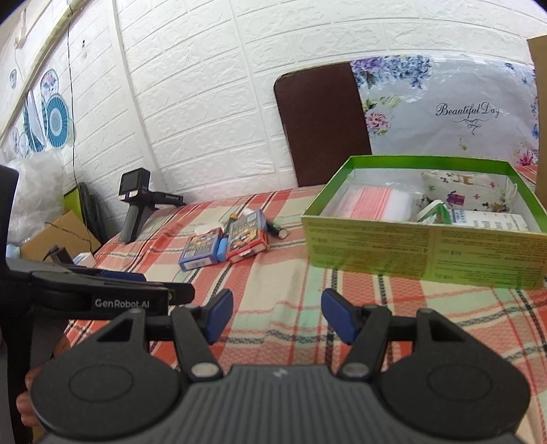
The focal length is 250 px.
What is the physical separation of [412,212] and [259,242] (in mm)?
195

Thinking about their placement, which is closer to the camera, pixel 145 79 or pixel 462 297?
pixel 462 297

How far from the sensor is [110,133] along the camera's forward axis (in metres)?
0.589

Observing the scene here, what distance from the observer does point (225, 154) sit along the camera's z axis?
569 mm

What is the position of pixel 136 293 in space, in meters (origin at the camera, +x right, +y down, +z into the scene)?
(-0.078, 0.031, 0.120)

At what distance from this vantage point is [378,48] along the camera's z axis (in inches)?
14.78

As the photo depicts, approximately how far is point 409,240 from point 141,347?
22.0cm

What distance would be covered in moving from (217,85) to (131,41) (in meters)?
0.313

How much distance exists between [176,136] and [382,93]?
1.585ft

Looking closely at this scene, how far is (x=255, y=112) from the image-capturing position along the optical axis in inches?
19.82

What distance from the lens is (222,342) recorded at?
228mm

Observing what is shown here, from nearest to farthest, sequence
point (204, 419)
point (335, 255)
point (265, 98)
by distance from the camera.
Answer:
point (204, 419)
point (335, 255)
point (265, 98)

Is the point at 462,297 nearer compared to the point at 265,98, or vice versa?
the point at 462,297

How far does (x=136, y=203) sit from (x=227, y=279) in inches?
14.74

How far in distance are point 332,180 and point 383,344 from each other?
11.31 inches

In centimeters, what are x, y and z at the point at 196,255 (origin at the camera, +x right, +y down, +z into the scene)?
(-12.0, 2.8, 35.1)

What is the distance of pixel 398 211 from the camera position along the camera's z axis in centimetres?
26.1

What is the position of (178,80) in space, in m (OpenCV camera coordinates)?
(-0.240, -0.370, 0.485)

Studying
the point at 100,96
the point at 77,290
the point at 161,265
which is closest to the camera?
the point at 77,290

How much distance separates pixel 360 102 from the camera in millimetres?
427

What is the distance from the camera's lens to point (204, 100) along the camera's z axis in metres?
0.506

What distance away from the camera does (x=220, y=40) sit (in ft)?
1.386

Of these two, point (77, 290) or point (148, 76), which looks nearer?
point (77, 290)
